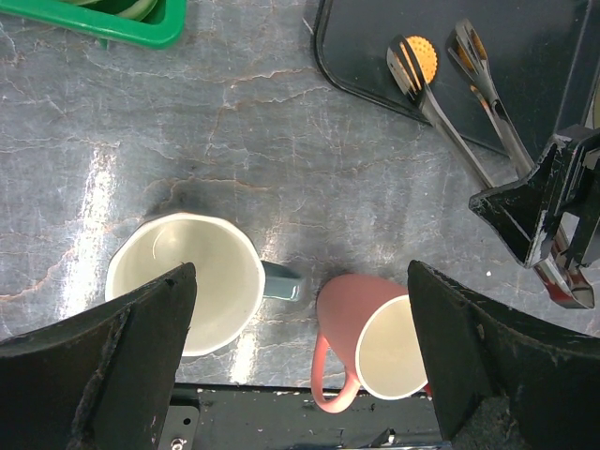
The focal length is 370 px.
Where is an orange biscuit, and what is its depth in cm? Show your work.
Pixel: (424, 58)
Edge pixels: (417, 36), (435, 75)
Apparent span = √((435 - 417)² + (75 - 36)²) = 43 px
Physical span ≈ 4.1 cm
Distance from the camera = focal length × physical span / apparent span = 370 × 4.1 / 43 = 35.3 cm
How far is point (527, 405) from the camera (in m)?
0.069
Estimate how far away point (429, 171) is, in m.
0.383
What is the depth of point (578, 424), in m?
0.059
